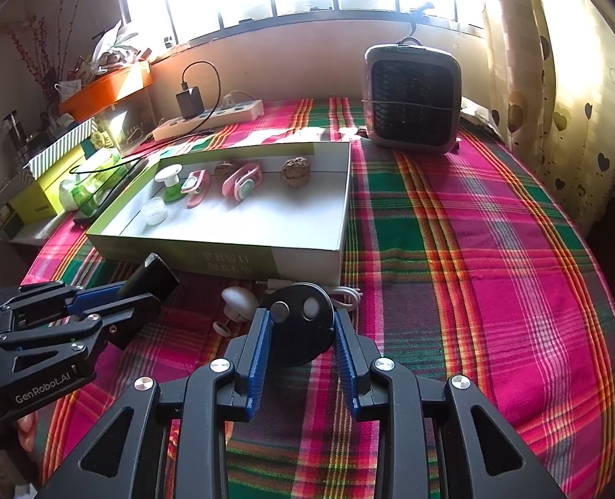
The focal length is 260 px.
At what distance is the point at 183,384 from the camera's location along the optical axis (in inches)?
2.76

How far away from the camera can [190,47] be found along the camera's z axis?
453 millimetres

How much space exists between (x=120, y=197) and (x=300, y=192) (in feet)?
0.650

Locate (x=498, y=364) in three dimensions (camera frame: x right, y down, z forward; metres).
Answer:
(0.113, 0.067, 0.108)

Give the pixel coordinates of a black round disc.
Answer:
(301,324)

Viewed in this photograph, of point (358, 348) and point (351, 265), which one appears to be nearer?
point (358, 348)

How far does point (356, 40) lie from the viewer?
415 millimetres

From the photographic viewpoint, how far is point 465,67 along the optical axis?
390 millimetres

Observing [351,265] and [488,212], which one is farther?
[488,212]

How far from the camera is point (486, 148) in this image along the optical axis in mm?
295

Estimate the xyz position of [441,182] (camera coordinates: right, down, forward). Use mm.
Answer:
(140, -70, 235)

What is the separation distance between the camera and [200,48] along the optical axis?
45.2cm

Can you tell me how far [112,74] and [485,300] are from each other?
28.89 inches

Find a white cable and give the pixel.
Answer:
(357, 298)

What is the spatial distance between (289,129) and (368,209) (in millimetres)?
236

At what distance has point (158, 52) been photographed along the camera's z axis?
0.454 metres

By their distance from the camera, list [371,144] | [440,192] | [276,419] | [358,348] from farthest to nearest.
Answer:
1. [371,144]
2. [440,192]
3. [276,419]
4. [358,348]

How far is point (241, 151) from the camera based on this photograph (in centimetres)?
25.6

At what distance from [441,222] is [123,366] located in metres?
0.268
